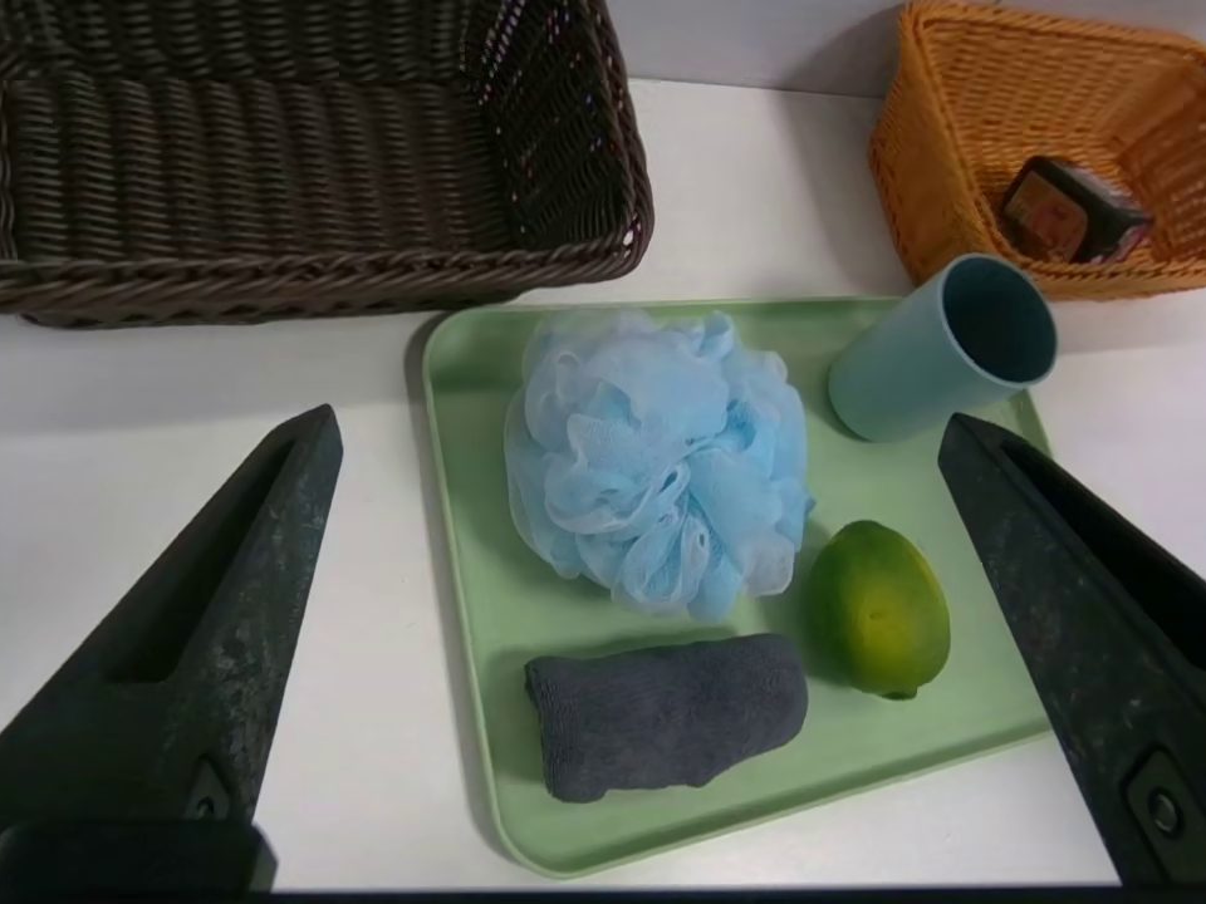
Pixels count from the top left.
Input: If you kept only the pixel columns with index above width / 2, would the teal cup still be visible?
Output: Yes
Input: If the tray at (873,738) gets towed away from the middle of the image, which side goes first, right or left?
Output: Right
